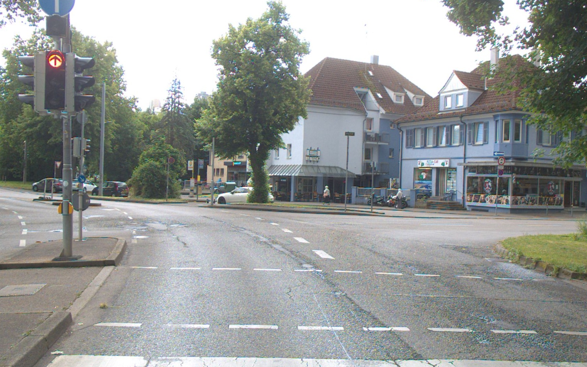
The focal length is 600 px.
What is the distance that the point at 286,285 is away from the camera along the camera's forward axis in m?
8.86

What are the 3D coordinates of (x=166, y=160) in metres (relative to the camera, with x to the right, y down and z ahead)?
(-9.34, -1.62, 44.18)

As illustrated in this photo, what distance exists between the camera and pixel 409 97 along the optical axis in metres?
63.9

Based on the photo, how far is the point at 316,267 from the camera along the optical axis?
422 inches

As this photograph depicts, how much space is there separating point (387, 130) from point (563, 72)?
47.0 metres

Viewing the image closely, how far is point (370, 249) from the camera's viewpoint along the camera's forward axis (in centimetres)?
1448

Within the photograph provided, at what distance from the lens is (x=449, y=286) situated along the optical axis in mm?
9283

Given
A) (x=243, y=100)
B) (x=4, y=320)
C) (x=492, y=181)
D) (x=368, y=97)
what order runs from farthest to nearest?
(x=368, y=97)
(x=492, y=181)
(x=243, y=100)
(x=4, y=320)

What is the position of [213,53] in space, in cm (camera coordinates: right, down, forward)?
(-473, -731, 3547)

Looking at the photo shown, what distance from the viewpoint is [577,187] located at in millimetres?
46587

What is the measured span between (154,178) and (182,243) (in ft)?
95.8

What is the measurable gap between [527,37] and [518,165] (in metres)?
28.7

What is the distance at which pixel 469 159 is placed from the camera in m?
47.1

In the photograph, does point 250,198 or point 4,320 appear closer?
point 4,320

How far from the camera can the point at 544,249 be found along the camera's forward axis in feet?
48.3

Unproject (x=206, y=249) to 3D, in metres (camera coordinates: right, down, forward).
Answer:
(-1.91, 1.37, 13.13)

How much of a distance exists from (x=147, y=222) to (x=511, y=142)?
30796 millimetres

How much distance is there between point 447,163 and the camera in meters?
49.3

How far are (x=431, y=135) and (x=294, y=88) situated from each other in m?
21.7

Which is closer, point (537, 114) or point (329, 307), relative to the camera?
point (329, 307)

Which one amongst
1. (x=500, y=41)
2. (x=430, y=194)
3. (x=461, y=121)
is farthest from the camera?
(x=430, y=194)

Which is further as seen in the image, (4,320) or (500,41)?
(500,41)

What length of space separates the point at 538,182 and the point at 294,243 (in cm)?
3466
